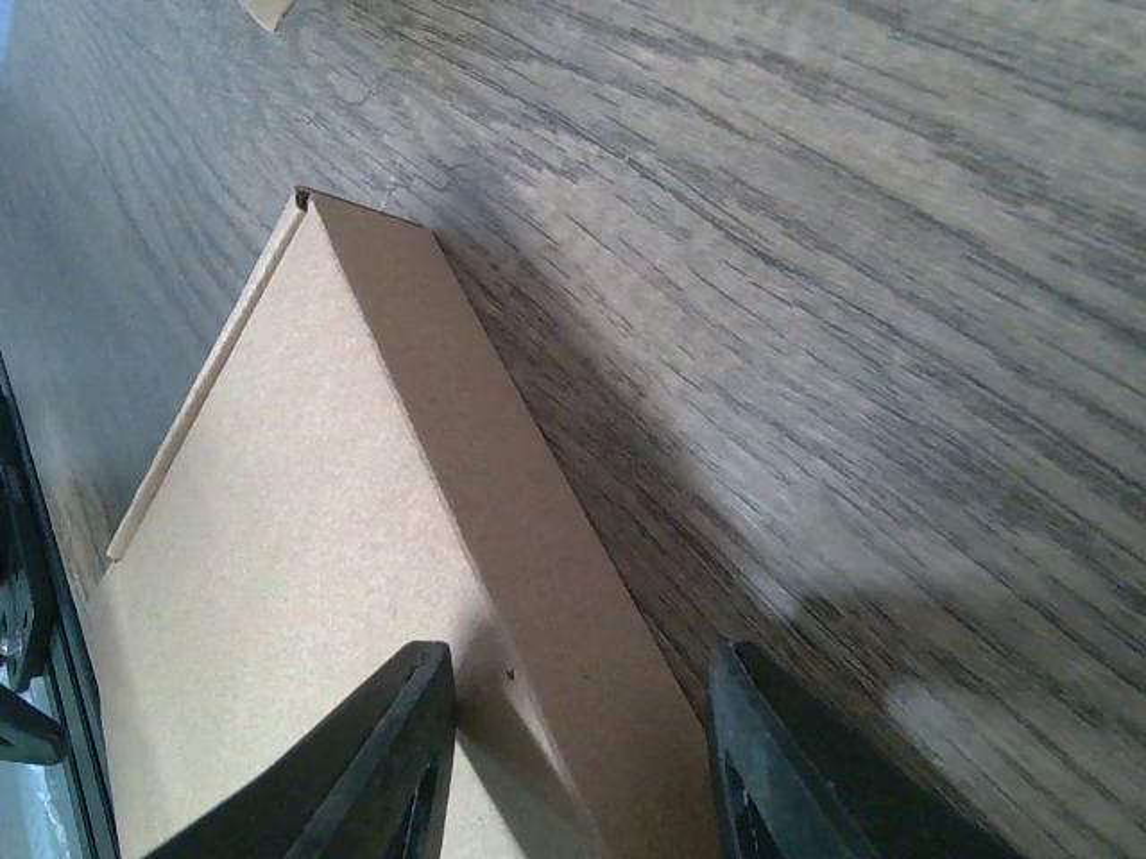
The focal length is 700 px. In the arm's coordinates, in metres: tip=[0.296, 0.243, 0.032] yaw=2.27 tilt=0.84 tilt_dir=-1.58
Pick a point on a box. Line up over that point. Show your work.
Box: pixel (351, 496)
Spot straight below the gripper: (581, 681)
Offset right in the picture ≈ -0.040 m
Offset up in the picture ≈ 0.024 m
Picture right, in the arm's axes = (cos(yaw), sin(yaw)) = (cos(2.27), sin(2.27)) = (-0.644, 0.765)
Picture up, in the arm's axes = (-sin(yaw), cos(yaw)) = (-0.765, -0.644)
Move = offset right × picture right + offset up × picture up = -0.040 × (-0.644, 0.765) + 0.024 × (-0.765, -0.644) = (0.007, -0.046) m
New position = tip + move = (0.296, 0.243) + (0.007, -0.046) = (0.303, 0.197) m
Length of the move = √(0.007² + (-0.046)²) = 0.047 m
Lined up before the move (within 0.02 m)? 0.047 ≥ 0.02, so no
